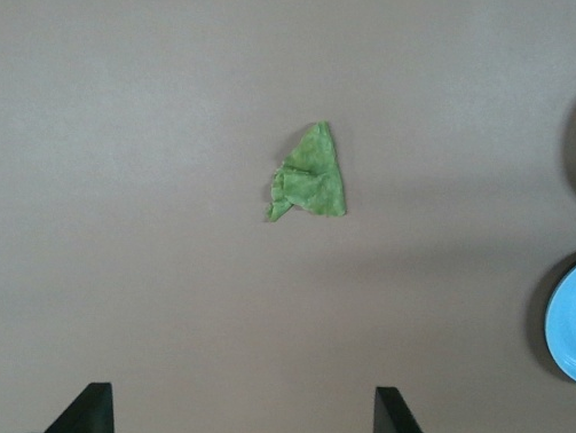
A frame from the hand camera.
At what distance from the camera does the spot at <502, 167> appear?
Around 56.2 cm

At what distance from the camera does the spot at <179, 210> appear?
Around 56.3 cm

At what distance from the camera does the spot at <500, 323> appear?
Around 58.9 cm

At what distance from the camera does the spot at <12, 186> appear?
Around 55.5 cm

